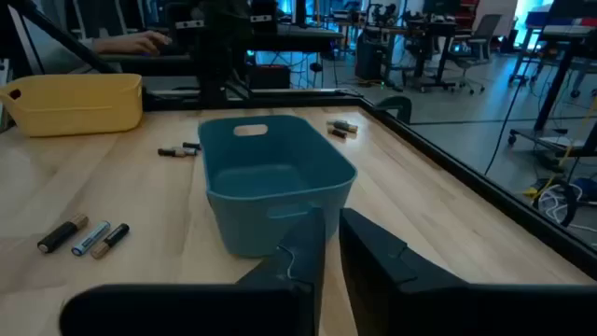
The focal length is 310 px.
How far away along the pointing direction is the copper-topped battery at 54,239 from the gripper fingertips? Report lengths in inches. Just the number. 6.0
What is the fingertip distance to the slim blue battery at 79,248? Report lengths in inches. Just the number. 11.3
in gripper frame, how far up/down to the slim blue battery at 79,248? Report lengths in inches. down by 4.5
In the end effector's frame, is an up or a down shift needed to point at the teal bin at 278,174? down
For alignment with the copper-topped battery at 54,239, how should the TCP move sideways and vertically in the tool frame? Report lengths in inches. left by 9.9 / down by 4.3
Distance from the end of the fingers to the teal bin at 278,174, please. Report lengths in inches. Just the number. 13.0
